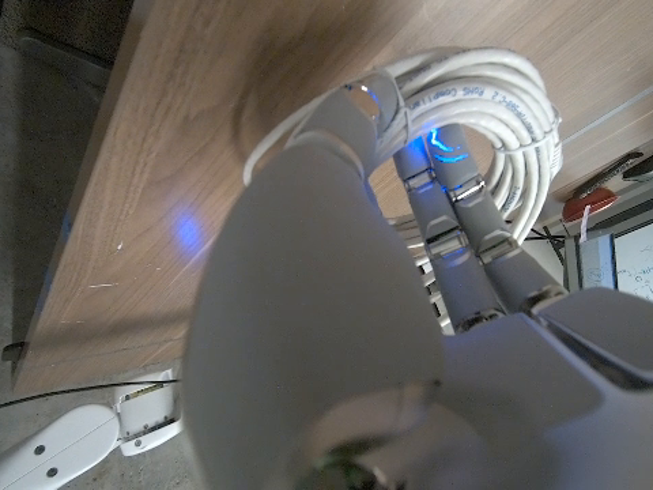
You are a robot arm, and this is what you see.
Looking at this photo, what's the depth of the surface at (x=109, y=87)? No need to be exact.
about 18 cm

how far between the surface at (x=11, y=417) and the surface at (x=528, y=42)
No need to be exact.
about 97 cm

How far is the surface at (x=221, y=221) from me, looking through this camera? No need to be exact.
about 30 cm

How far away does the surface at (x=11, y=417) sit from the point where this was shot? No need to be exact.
about 62 cm

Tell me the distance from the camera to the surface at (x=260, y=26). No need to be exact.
about 15 cm

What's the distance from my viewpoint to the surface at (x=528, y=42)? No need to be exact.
about 22 cm

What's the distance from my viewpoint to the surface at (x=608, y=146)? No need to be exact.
about 48 cm

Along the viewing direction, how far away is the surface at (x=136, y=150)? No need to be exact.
about 20 cm

